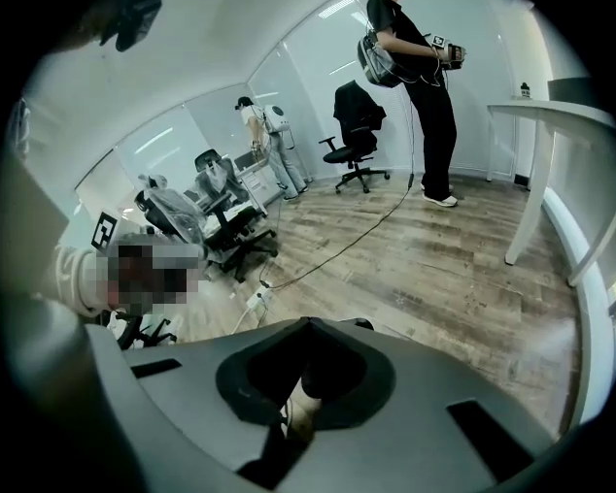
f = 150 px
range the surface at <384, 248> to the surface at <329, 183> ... 5.3 ft
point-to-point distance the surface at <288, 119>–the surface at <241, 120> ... 2.8 ft
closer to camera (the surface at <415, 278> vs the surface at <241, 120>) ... the surface at <415, 278>
